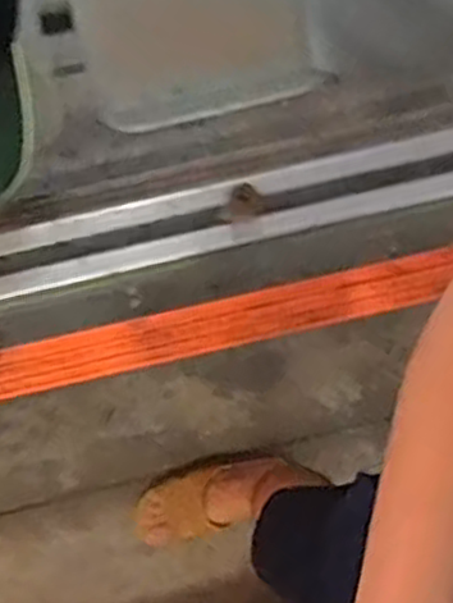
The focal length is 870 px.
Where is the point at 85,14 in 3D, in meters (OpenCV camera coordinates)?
(-0.119, -0.240, 0.732)

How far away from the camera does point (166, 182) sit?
0.700 metres

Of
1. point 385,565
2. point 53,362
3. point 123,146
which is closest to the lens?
point 385,565

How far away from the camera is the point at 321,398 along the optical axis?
1.412 m

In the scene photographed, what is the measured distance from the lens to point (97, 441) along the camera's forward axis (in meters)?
1.377

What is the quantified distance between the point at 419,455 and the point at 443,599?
0.071 meters

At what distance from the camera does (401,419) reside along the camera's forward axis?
1.369 ft

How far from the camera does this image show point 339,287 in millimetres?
984

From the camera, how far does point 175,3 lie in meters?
0.736

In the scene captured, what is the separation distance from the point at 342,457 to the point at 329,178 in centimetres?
80.0

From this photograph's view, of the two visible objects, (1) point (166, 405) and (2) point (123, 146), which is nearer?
(2) point (123, 146)

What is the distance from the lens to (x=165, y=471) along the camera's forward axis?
138.3 centimetres

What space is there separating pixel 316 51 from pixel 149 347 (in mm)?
370

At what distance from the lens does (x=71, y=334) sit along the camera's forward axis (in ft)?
3.116

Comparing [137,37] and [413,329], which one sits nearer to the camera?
[137,37]

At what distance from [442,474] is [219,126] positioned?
0.393 metres

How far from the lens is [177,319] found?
0.950 m

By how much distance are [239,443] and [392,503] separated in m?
0.986

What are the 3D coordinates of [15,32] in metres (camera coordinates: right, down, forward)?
(-0.173, -0.221, 0.712)

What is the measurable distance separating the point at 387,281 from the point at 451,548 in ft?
1.951

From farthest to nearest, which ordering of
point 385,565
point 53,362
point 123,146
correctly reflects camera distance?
point 53,362 > point 123,146 > point 385,565

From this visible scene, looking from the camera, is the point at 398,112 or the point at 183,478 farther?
the point at 183,478

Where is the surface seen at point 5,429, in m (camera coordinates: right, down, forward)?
(-0.353, 0.205, 1.370)
